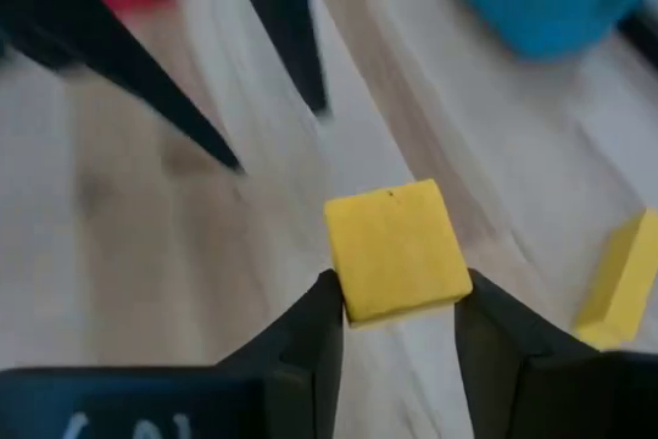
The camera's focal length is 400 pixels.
The distance from the fingertips to the yellow cube seen at x=395, y=249 is 1.8 centimeters.
